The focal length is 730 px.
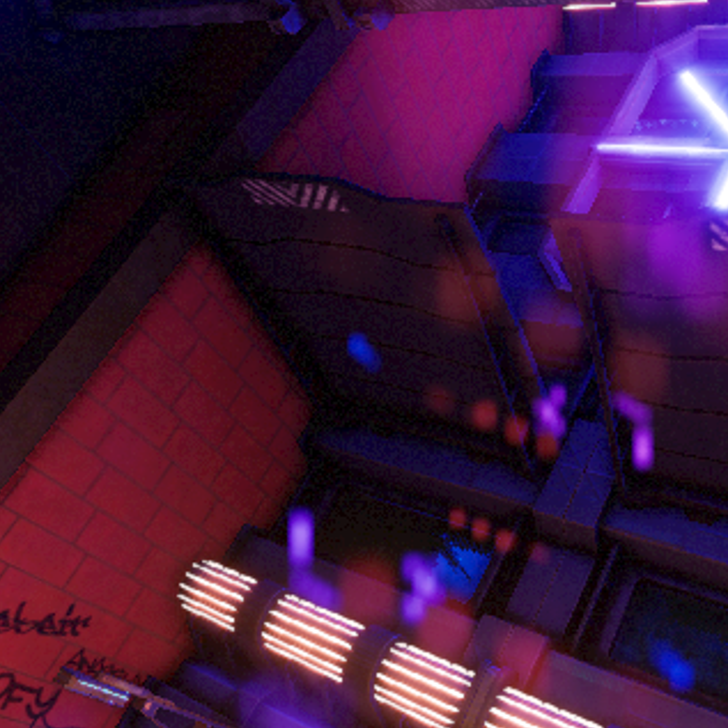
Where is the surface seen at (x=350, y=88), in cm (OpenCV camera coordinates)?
(-7, -386, 1168)

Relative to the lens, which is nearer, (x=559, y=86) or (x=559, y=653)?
(x=559, y=653)

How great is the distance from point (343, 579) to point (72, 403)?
12.9ft

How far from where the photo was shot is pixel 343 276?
904 centimetres

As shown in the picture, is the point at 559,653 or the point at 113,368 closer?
the point at 559,653

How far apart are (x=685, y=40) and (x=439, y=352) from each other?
8570 mm

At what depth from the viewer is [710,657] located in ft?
25.5

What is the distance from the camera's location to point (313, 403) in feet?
37.8

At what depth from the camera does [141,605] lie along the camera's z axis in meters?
10.0

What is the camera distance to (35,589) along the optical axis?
350 inches

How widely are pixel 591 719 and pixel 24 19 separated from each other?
34.8 ft

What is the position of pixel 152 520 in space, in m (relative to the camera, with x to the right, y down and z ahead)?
(-2.67, 2.11, 9.98)

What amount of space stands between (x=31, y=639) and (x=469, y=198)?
403 inches

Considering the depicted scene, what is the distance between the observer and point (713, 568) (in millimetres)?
7904

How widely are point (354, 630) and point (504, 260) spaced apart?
6.72 metres

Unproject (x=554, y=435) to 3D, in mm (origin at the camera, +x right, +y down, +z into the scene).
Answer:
(2499, 945, 9287)

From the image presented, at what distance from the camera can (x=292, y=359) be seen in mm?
11522

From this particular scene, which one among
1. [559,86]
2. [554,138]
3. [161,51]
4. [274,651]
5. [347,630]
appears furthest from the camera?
[559,86]

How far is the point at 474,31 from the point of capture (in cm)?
1381

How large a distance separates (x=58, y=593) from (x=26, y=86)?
6174 millimetres

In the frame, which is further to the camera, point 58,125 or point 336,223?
point 58,125

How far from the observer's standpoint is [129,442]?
378 inches

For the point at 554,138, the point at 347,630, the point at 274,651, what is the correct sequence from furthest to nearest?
the point at 554,138
the point at 274,651
the point at 347,630
